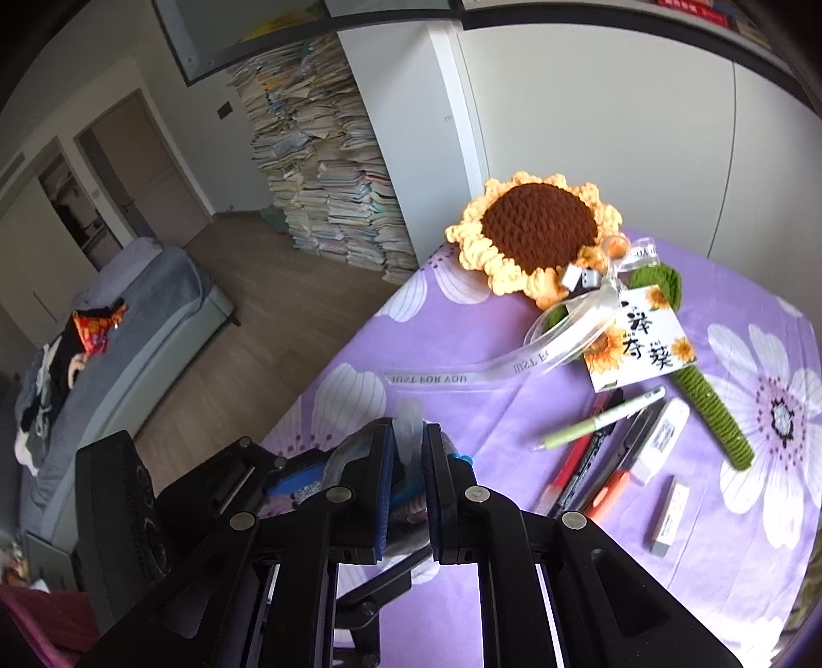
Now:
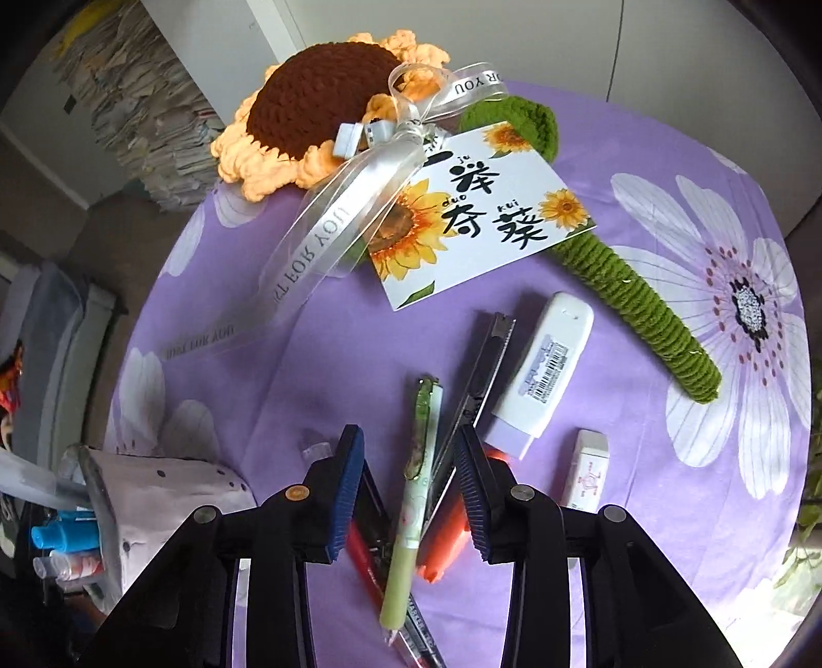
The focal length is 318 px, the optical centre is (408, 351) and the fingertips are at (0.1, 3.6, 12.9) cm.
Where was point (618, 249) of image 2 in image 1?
[706, 376]
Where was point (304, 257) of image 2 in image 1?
[547, 352]
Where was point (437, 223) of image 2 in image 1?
[620, 346]
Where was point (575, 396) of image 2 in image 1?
[673, 457]
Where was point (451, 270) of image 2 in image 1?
[625, 375]
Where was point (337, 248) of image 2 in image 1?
[571, 350]
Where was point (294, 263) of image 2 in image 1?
[540, 354]
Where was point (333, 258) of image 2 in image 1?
[564, 356]
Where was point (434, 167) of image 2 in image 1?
[619, 311]
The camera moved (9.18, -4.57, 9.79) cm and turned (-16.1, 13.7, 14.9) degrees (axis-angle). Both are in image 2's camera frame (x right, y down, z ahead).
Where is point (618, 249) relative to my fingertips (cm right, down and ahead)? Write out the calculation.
Match in image 1: (706, 376)
Lens distortion: too large to triangulate
Estimated depth ~ 15.3 cm
Right of the camera ~ 12.6 cm
Down from the camera ~ -6.1 cm
From the fingertips = (right, down, depth) - fingertips = (12.6, -6.1, 15.3) - (0.1, 3.6, 12.9) = (12.5, -9.7, 2.4) cm
If I closed now, would that point be between the fingertips? no
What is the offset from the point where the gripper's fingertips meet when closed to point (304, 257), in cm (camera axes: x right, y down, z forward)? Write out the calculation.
Match in image 1: (547, 352)
Lens distortion: too large to triangulate
Estimated depth ~ 13.5 cm
Right of the camera ~ -4.8 cm
Down from the camera ~ -4.3 cm
From the fingertips = (right, down, depth) - fingertips = (-4.8, -4.3, 13.5) - (0.1, 3.6, 12.9) = (-4.9, -7.9, 0.6) cm
If I closed now, would that point be between the fingertips? no
